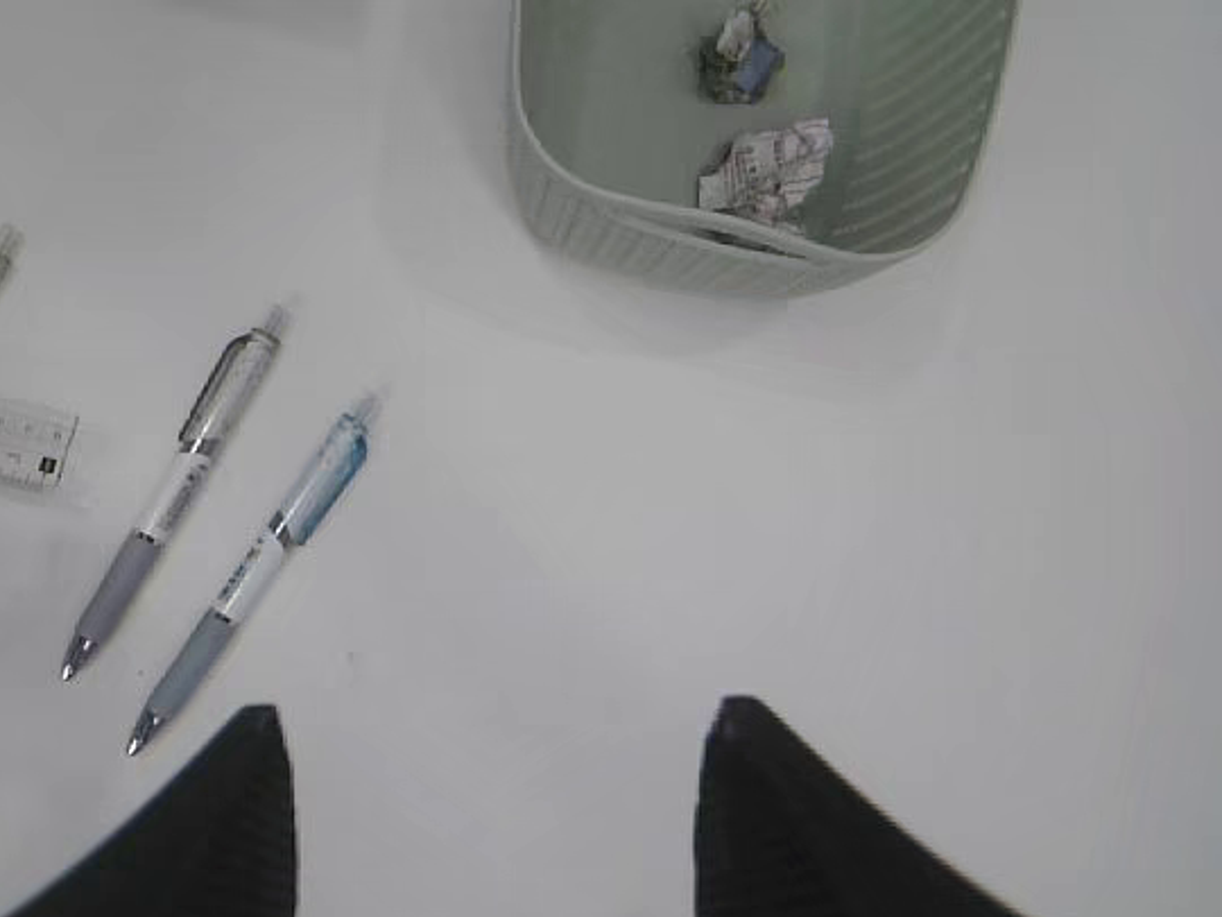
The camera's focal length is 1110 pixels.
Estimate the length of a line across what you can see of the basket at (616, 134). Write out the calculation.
Actual size ≈ 15.0 cm
Edge pixels: (510, 148), (983, 148)
Apparent size = 983 − 510 = 473 px
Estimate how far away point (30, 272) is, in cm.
40.6
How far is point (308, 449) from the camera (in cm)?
41.0
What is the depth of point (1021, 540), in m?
0.44
